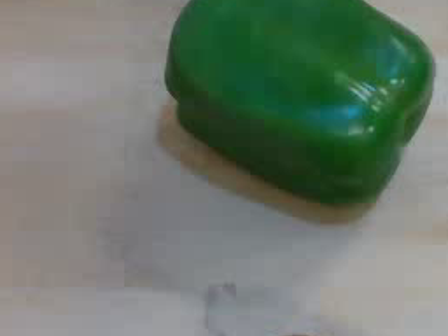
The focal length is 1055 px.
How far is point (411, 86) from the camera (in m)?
0.34
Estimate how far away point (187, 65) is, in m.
0.35
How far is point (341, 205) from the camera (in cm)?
37.8
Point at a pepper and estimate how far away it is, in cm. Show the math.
Location: (298, 76)
Edges: (185, 8), (404, 145)
Apparent span = √((404 − 185)² + (145 − 8)²) = 258 px
Actual span ≈ 8.6 cm
Depth = focal length × actual span ÷ apparent span = 1055 × 8.6 ÷ 258 = 35.2 cm
